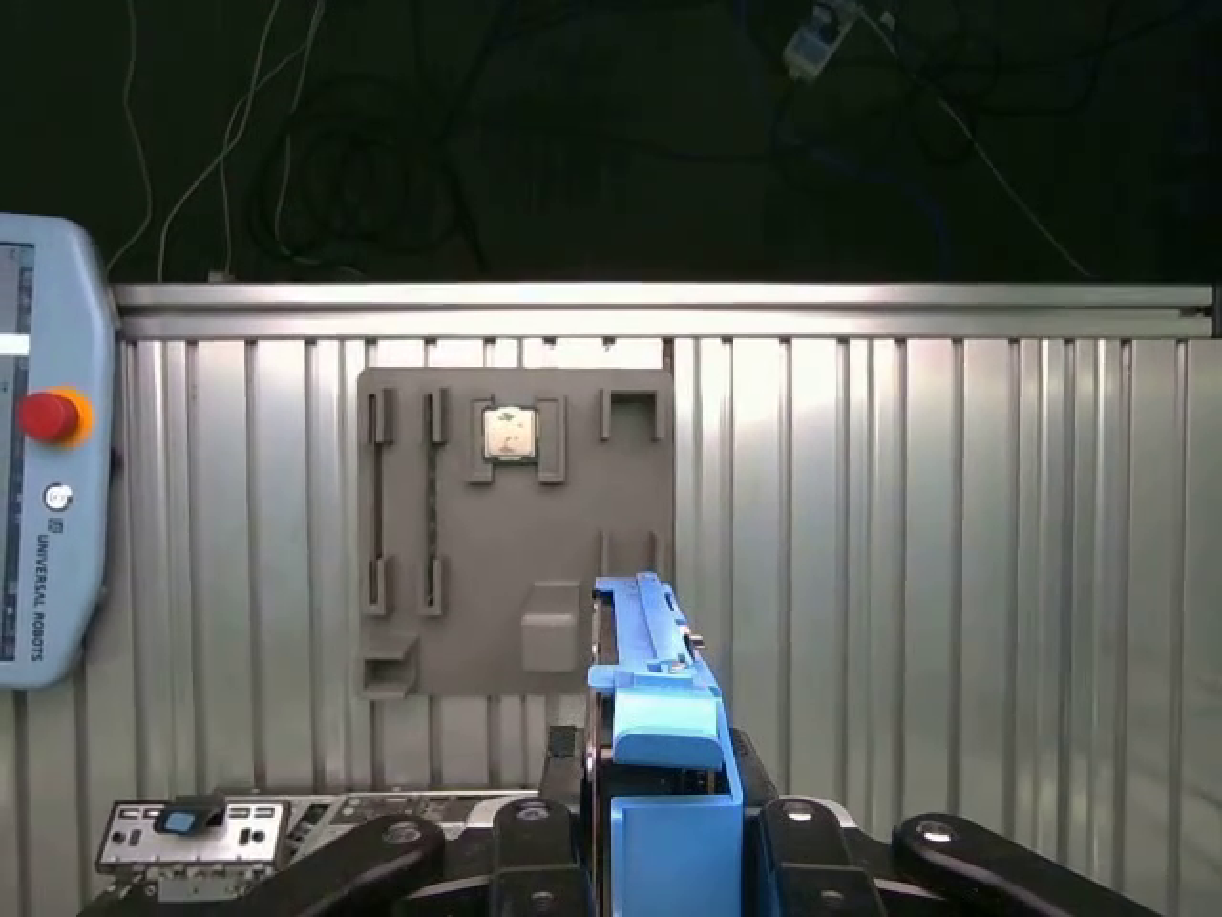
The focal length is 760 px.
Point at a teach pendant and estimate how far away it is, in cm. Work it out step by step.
Location: (46, 478)
Edges: (58, 218), (58, 679)
Size in the image = 679 - 218 = 461 px
Actual size ≈ 28.8 cm
Depth = focal length * actual size / size in the image = 760 * 28.8 / 461 = 47.5 cm
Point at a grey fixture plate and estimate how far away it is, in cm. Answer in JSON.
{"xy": [514, 514], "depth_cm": 50.1}
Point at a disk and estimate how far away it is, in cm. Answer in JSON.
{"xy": [657, 736], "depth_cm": 12.2}
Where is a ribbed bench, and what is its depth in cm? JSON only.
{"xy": [919, 572], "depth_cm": 52.0}
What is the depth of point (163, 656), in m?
0.507
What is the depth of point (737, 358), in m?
0.513
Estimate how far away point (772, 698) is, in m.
0.519
